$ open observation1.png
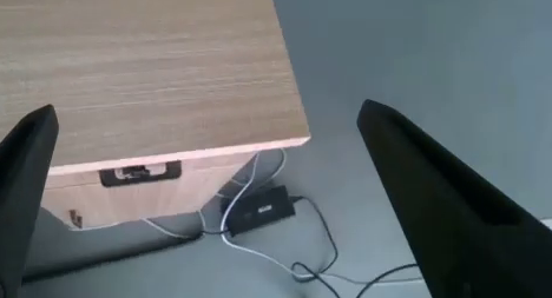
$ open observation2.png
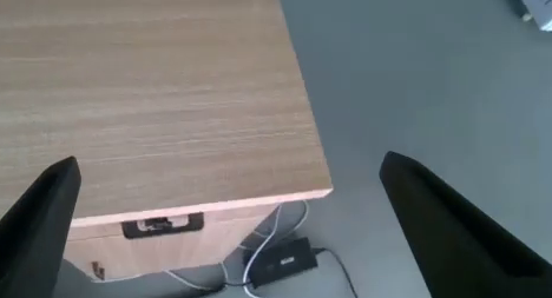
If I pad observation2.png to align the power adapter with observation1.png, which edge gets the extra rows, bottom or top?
bottom
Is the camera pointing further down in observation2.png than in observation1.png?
no
